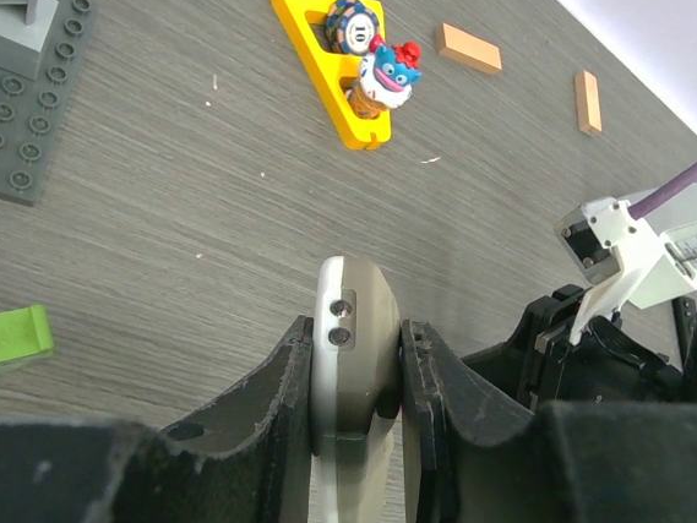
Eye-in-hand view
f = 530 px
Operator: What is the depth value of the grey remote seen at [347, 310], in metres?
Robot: 0.127 m
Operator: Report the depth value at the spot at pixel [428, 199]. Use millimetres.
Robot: 435 mm
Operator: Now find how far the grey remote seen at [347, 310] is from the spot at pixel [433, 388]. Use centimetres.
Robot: 3.7 cm
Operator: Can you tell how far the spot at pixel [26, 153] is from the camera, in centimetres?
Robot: 27.3 cm
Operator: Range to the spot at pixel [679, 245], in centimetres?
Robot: 50.8 cm
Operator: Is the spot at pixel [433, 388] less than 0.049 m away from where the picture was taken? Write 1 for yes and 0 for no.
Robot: 0
